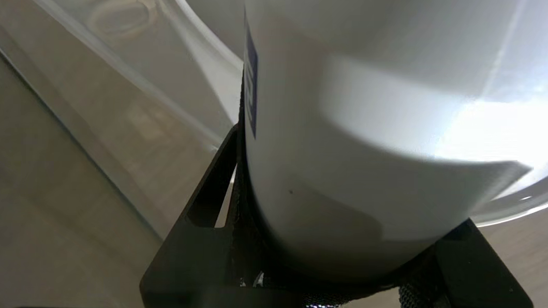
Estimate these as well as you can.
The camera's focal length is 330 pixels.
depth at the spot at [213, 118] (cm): 26.6
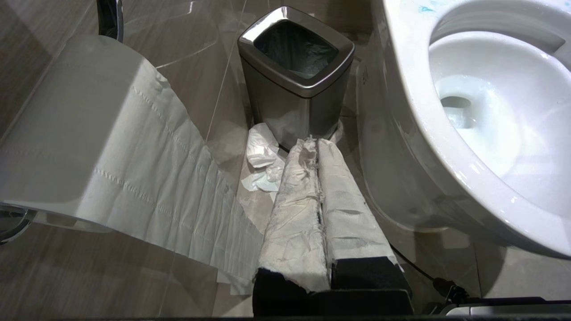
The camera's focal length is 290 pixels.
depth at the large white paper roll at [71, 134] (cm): 14.4
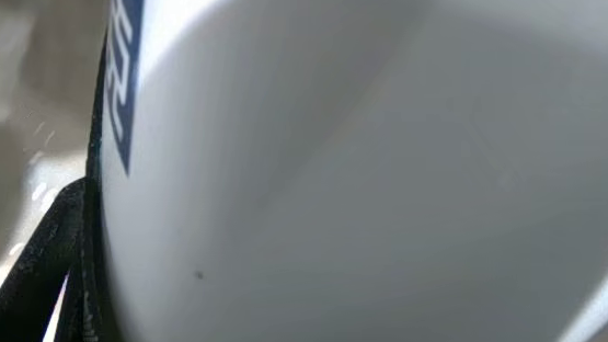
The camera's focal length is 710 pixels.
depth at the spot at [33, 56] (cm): 67.3
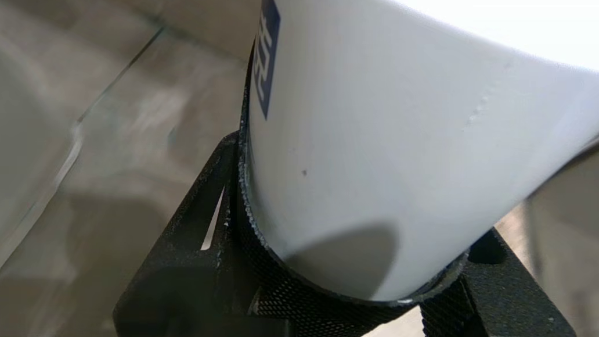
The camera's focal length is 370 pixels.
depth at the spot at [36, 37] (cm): 33.4
